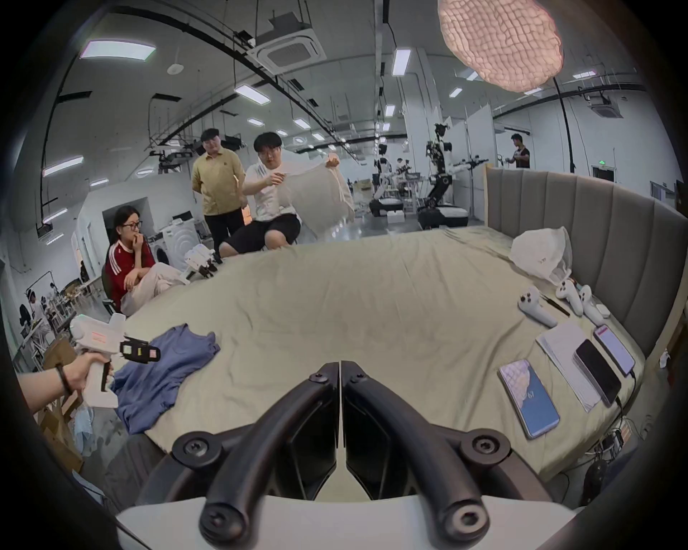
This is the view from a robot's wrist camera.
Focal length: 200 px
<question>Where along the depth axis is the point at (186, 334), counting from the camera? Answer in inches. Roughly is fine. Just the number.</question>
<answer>20</answer>
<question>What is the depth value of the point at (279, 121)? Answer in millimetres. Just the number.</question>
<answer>5730</answer>
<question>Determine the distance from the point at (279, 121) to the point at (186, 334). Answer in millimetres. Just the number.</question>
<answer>7986</answer>
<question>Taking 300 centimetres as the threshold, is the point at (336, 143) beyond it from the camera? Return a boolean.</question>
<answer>true</answer>
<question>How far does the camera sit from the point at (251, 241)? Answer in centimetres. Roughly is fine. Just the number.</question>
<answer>157</answer>
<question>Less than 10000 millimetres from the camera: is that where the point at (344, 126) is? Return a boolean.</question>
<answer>true</answer>
